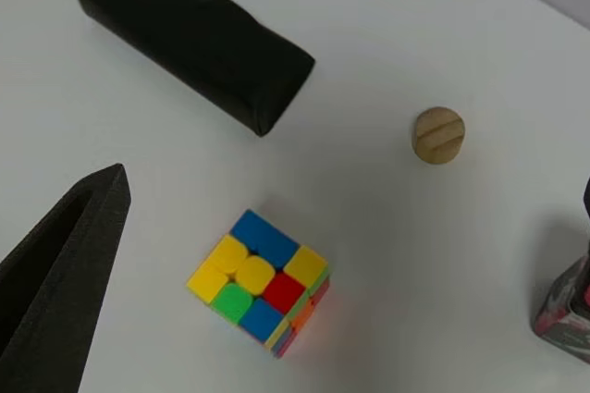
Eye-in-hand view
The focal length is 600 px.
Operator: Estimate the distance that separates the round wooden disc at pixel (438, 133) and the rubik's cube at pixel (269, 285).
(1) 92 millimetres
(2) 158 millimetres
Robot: 2
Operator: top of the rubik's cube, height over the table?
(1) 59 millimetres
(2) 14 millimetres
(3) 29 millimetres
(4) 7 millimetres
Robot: 1
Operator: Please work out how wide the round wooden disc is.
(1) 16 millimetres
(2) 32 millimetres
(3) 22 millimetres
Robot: 2
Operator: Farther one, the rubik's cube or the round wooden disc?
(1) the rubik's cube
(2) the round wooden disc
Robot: 2
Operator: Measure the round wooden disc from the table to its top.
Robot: 20 millimetres
